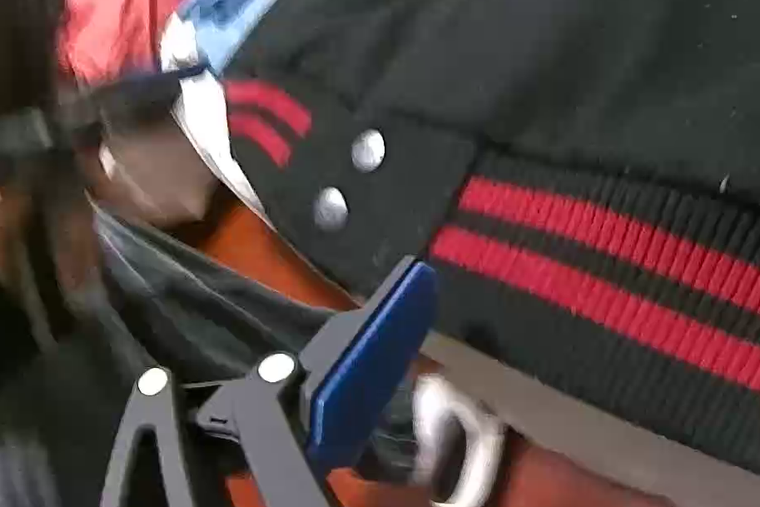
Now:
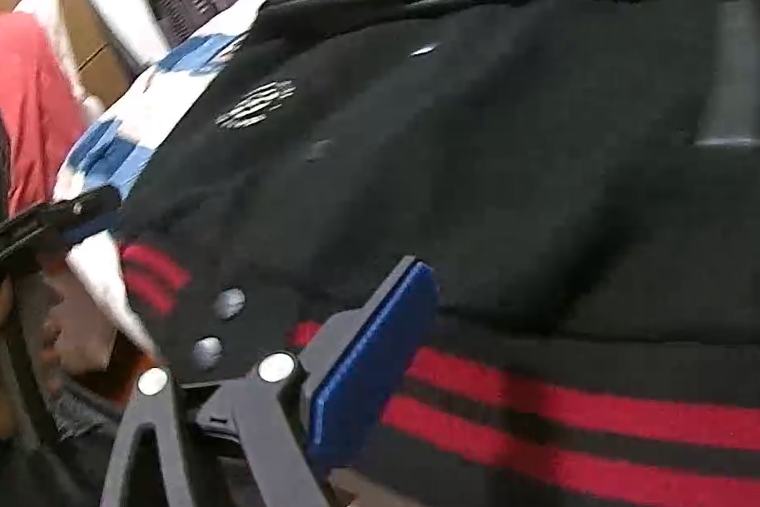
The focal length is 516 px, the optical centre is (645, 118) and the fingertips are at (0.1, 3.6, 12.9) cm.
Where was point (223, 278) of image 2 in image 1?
[359, 124]
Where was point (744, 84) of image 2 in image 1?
out of view
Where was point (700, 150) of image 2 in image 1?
out of view
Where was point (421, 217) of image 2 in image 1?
[644, 62]
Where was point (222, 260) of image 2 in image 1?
[361, 106]
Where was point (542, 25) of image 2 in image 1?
out of view
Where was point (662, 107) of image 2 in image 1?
out of view
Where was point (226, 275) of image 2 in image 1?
[364, 121]
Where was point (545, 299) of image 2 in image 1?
out of view
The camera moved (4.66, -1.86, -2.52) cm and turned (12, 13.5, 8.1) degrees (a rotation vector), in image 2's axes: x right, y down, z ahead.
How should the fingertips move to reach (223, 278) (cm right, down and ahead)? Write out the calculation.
In image 1: (359, 124)
Lens distortion: too large to triangulate
Estimated depth: about 15.7 cm
Right of the camera: about -18.1 cm
Down from the camera: about 6.9 cm
From the fingertips = (right, down, depth) - fingertips = (-18.1, 6.9, 15.7) - (0.1, 3.6, 12.9) = (-18.2, 3.3, 2.8) cm
Would the fingertips close on that exact spot? no
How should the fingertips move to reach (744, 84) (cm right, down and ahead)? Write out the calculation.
In image 1: out of view, so can't triangulate
Estimated depth: about 19.8 cm
Right of the camera = (x - centre x) * depth / focal length = (744 - 645) * 19.8 / 516 = 3.8 cm
Down from the camera = (y - centre y) * depth / focal length = (84 - 118) * 19.8 / 516 = -1.3 cm
From the fingertips = (right, down, depth) - fingertips = (3.8, -1.3, 19.8) - (0.1, 3.6, 12.9) = (3.7, -4.9, 6.9) cm
Would the fingertips close on that exact spot? no
